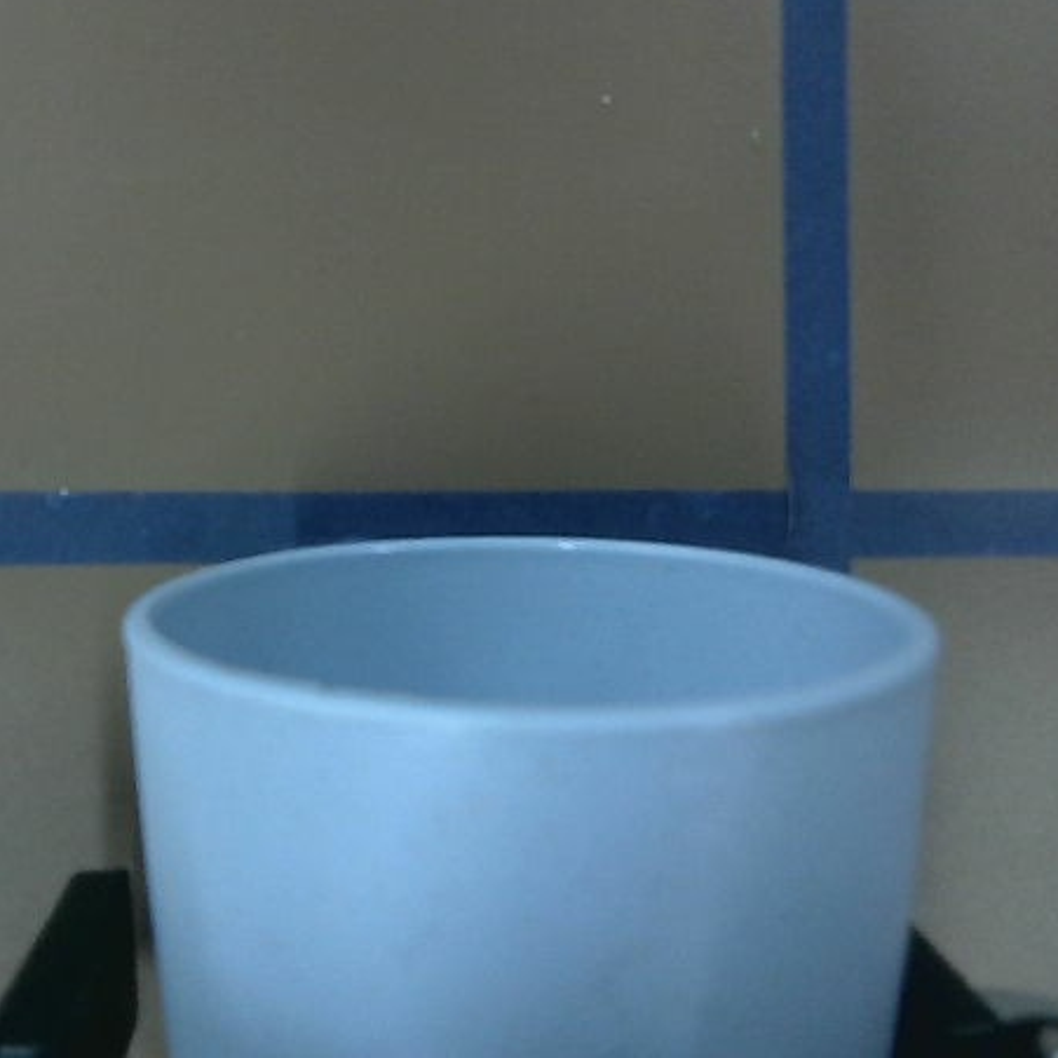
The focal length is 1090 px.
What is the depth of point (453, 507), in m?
0.156
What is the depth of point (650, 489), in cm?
15.9
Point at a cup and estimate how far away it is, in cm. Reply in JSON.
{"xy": [493, 798], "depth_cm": 9.7}
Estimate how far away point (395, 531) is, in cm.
15.5
